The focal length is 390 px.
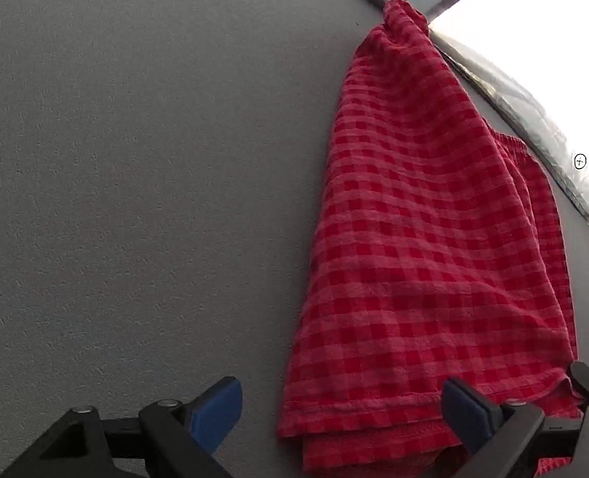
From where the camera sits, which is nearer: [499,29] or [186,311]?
[186,311]

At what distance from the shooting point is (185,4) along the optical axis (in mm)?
267

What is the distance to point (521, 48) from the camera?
428 millimetres

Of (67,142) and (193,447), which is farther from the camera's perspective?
(67,142)

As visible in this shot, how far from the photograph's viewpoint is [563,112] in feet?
1.575

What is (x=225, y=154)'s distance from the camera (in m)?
0.232

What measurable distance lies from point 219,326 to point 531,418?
144mm

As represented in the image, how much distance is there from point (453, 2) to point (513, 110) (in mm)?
192

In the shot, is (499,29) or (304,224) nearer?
(304,224)

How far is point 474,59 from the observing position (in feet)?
1.504

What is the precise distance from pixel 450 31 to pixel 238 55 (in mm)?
327

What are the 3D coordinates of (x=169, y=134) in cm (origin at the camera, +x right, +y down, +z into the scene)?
(-7.4, -6.3, 21.9)

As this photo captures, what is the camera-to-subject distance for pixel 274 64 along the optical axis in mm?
285

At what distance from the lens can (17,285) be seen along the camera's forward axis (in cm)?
14.5

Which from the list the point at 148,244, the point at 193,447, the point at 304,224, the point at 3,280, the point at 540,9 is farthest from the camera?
the point at 540,9

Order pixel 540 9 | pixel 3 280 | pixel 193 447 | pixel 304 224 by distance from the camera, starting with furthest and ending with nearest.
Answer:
pixel 540 9
pixel 304 224
pixel 3 280
pixel 193 447

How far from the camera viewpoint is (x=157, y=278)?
18.1 centimetres

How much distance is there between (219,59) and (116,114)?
0.091 metres

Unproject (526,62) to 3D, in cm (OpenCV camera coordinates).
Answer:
(30.9, -26.1, 44.2)

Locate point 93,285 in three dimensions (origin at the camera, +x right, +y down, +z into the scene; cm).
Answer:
(-9.3, 1.8, 16.4)

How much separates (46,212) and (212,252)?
0.091 metres

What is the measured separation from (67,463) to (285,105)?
0.257m

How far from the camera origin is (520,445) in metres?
0.065
